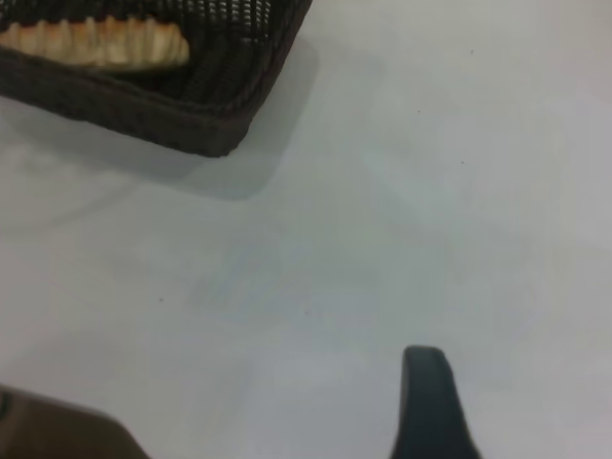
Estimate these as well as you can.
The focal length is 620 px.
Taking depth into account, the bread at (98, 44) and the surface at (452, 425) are 0.511 meters apart.
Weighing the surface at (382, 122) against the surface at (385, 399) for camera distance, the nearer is the surface at (385, 399).
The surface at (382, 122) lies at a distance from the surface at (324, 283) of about 0.172 meters.
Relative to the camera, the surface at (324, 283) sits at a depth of 0.477 meters.
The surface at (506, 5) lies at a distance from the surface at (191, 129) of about 0.381 meters.
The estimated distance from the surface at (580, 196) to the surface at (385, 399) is 0.250 meters.
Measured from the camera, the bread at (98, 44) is 0.530 meters away.
